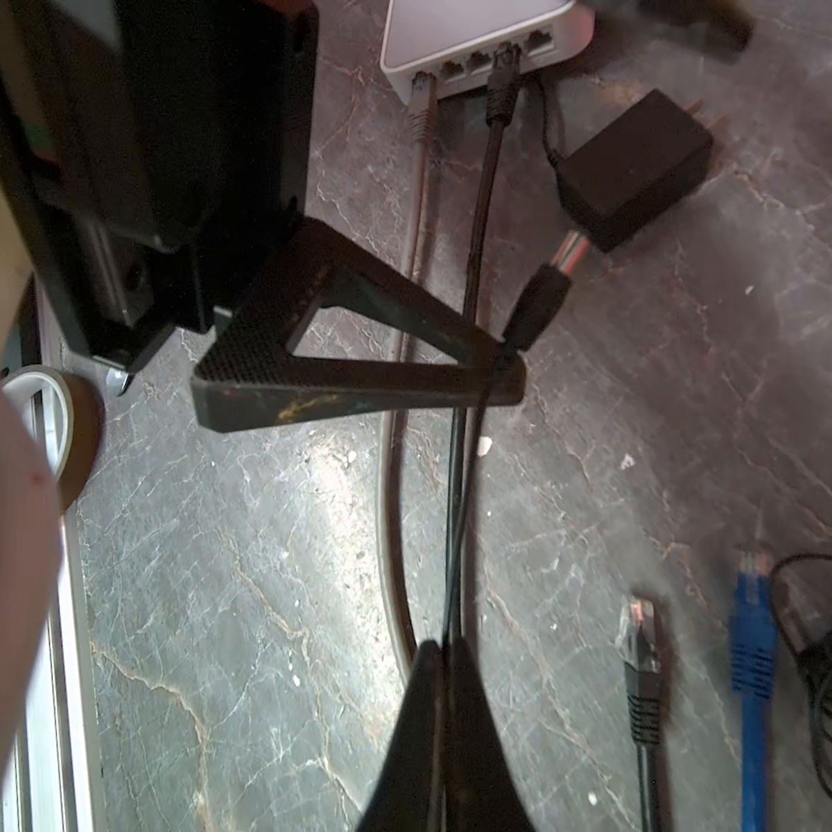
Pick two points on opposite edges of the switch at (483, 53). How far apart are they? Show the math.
Actual size ≈ 9.9 cm
Opposite edges: (380, 53), (577, 53)
Size in the image = 577 - 380 = 197 px
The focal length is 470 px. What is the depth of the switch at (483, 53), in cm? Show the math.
Distance from the camera = focal length × actual size / size in the image = 470 × 9.9 / 197 = 23.6 cm
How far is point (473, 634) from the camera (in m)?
0.19
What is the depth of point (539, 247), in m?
0.22
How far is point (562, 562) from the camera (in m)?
0.19
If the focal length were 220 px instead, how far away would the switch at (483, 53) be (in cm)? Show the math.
Distance from the camera = focal length × actual size / size in the image = 220 × 9.9 / 197 = 11.1 cm
